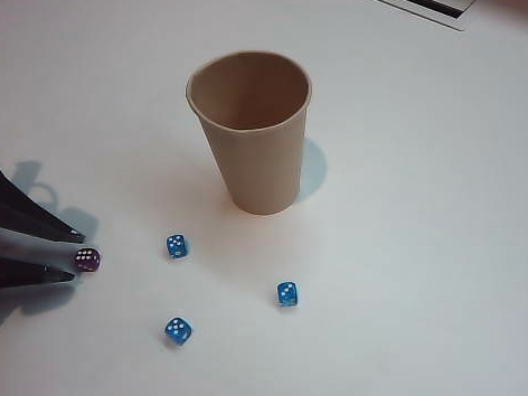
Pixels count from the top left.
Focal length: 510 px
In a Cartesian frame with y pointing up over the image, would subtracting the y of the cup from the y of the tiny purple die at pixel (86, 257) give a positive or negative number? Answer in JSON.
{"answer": "negative"}
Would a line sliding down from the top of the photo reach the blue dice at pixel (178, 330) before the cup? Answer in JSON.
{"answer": "no"}
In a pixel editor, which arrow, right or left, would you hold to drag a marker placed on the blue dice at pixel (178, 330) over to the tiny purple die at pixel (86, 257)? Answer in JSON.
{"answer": "left"}
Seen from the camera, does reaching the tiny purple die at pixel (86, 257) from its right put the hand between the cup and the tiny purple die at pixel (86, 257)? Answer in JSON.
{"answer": "yes"}
